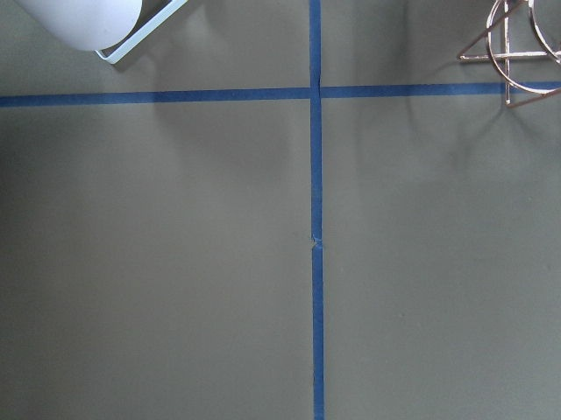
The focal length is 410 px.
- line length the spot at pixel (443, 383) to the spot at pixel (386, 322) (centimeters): 7.9
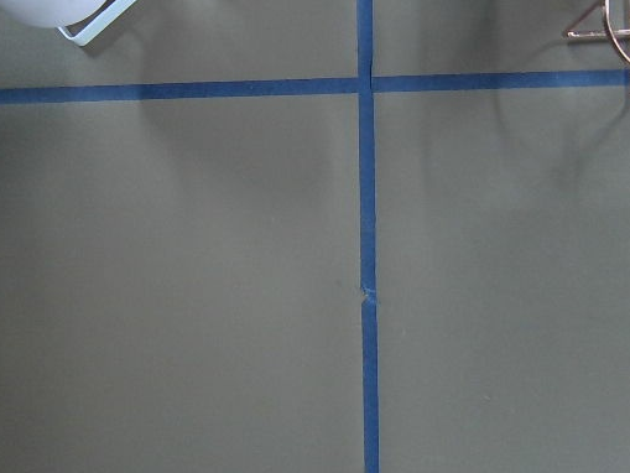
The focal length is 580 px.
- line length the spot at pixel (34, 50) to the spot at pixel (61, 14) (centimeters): 11.2
